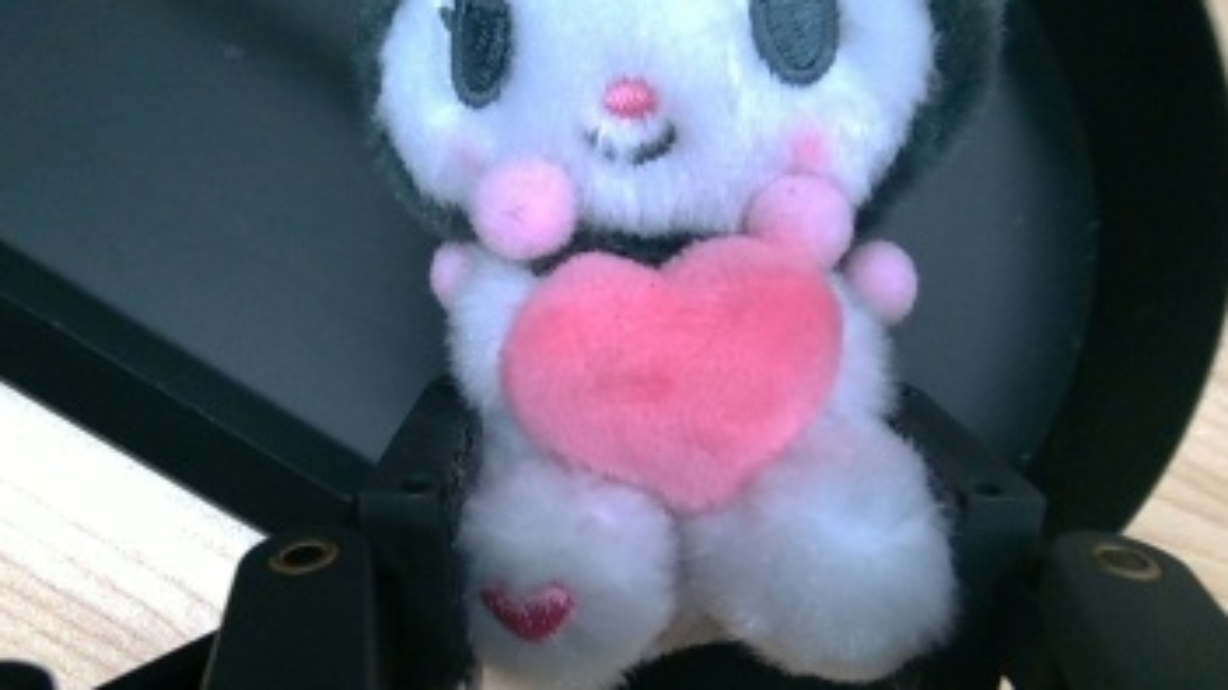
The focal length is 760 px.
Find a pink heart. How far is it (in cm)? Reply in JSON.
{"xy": [669, 366], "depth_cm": 7.2}
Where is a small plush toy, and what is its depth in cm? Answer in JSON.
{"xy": [648, 131], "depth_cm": 7.6}
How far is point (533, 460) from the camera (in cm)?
7.9
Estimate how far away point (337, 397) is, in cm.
13.5
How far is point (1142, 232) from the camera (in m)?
0.134
